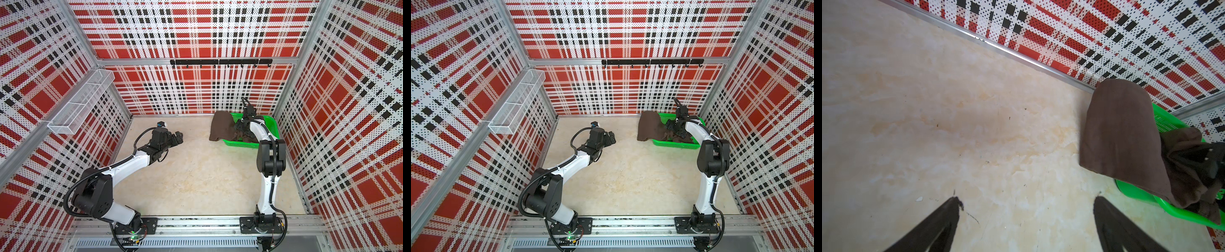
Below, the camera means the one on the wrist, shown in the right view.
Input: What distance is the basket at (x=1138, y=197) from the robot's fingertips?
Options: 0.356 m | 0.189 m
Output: 0.356 m
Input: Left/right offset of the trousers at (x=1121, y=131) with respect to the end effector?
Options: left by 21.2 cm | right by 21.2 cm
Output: right by 21.2 cm
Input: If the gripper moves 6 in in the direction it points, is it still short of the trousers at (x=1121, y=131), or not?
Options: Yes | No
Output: Yes
